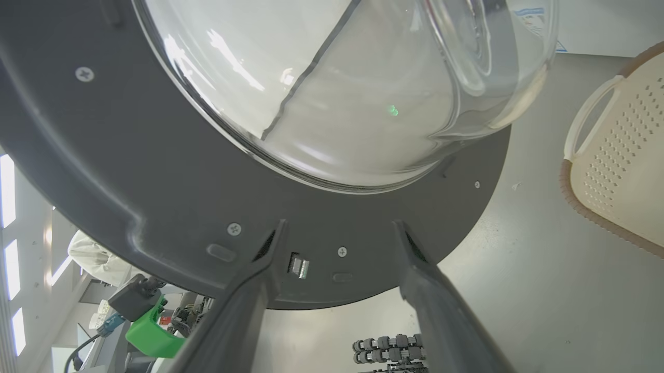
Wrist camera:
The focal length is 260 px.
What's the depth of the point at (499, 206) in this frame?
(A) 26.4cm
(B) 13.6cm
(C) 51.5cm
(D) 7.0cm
(C) 51.5cm
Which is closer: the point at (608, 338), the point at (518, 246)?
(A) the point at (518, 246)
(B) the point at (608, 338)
(B) the point at (608, 338)
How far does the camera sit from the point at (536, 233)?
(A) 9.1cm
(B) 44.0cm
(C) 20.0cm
(B) 44.0cm
